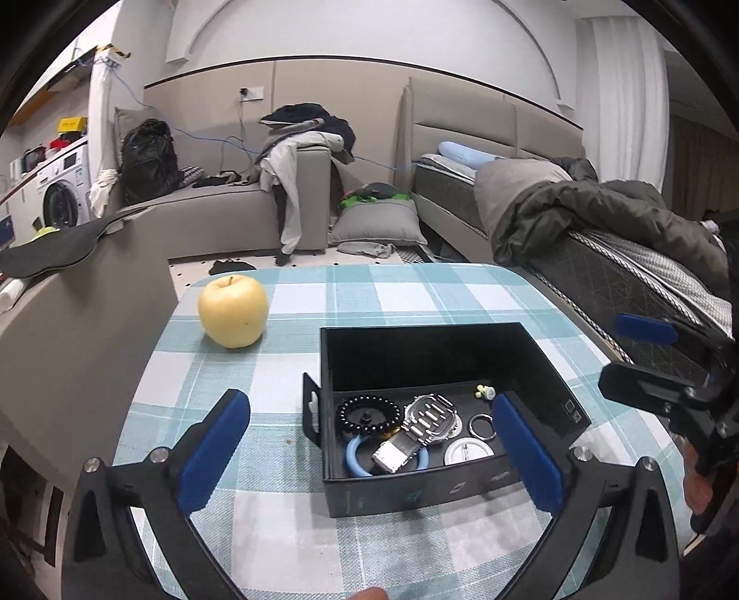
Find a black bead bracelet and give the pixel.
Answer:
(343, 414)

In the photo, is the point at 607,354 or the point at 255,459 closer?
the point at 255,459

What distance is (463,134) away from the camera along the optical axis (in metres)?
1.581

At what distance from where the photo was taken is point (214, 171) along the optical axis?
1.386m

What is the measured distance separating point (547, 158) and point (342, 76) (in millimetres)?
1706

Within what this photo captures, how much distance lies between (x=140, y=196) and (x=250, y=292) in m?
1.405

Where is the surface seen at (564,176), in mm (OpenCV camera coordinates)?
(775, -549, 830)

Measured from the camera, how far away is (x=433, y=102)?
145.3 cm

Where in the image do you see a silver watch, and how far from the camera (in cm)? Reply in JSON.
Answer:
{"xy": [425, 423], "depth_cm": 20.2}

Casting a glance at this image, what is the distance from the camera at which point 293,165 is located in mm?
1043

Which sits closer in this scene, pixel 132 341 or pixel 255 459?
pixel 255 459

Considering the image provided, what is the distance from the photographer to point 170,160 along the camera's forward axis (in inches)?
41.26

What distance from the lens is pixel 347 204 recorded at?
1557 mm

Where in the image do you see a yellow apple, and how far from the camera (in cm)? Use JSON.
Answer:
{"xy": [233, 310], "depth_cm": 24.2}

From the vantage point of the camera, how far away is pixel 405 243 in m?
1.386

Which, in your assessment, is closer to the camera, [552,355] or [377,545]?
[377,545]

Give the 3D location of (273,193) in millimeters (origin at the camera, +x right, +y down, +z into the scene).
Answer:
(-407, -520, 1088)

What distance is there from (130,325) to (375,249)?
1195 millimetres

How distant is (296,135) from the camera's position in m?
1.048

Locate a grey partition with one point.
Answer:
(83, 333)

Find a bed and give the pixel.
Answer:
(623, 258)

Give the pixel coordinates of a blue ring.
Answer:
(353, 459)

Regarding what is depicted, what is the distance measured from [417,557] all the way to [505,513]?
0.073m
